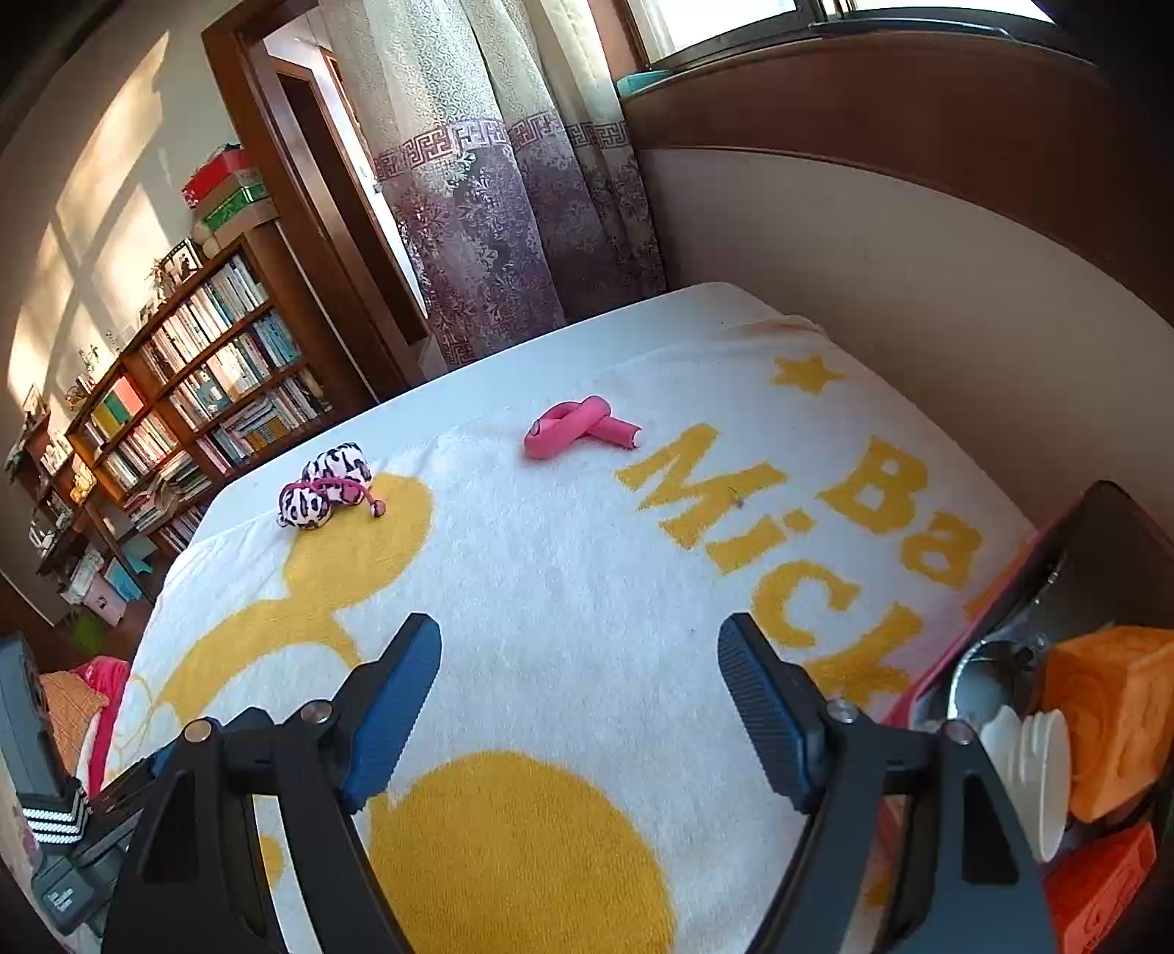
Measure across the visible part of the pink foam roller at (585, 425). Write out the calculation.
True span ≈ 6.8 cm
Opposite edges: (527, 433), (623, 421)
Span in pixels = √((623 − 527)² + (433 − 421)²) = 97 px
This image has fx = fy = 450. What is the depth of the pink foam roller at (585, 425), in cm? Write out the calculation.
Distance from the camera = focal length × true span / span in pixels = 450 × 6.8 / 97 = 31.5 cm
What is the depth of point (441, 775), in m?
0.17
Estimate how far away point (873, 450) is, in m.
0.22
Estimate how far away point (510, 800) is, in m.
0.16
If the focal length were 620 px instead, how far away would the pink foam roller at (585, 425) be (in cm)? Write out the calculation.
Distance from the camera = focal length × true span / span in pixels = 620 × 6.8 / 97 = 43.5 cm
